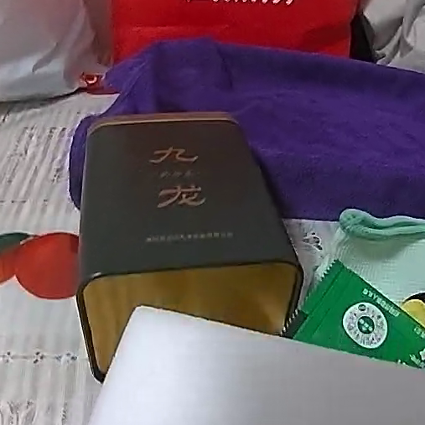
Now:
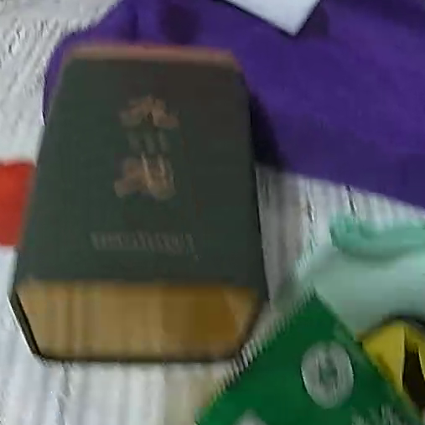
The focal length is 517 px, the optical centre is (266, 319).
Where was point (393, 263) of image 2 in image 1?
[401, 250]
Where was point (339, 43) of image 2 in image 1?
[312, 110]
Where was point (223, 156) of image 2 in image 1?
[241, 178]
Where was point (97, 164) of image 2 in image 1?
[139, 192]
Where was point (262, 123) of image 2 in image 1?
[263, 173]
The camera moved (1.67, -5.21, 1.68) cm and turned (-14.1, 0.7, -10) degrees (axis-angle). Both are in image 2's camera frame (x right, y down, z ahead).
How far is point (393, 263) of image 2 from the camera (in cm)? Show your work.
Same point in image 1: (401, 250)
Lens distortion: small
With the camera's turn undone = (401, 250) rotated by (14.1, -0.7, 10) degrees = (424, 141)
Disparity in y = 141 − 263 = -122 px
Pixels from centre = 141 − 319 = -178 px
Depth = (focal length × move down − pixels from centre × move ahead) ÷ disparity = (517 × (-5.21) − (-178) × 1.68) ÷ (-122) = (-2693.57 − (-299.04)) ÷ (-122) = -2394.53 ÷ (-122) = 19.6 cm
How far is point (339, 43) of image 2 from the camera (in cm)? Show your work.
Same point in image 1: (312, 110)
Lens distortion: too large to triangulate
Depth by eye ≈ 33.0 cm
